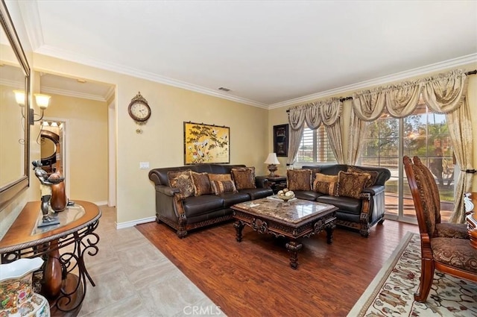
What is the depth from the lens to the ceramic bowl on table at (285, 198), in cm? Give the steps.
Edge pixels: (276, 196), (295, 198)
Physical span across the view ≈ 29.0 cm
Span in the image = √((295 − 276)² + (198 − 196)²) = 19 px
Focal length ≈ 210 px
Depth = focal length × physical span / span in the image = 210 × 29.0 / 19 = 320.5 cm
